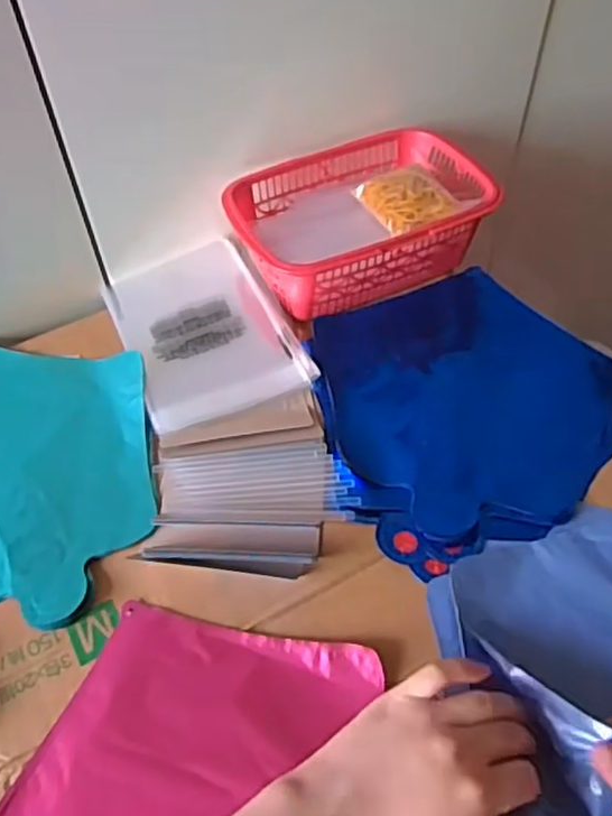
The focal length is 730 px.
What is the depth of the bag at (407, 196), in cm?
61.0
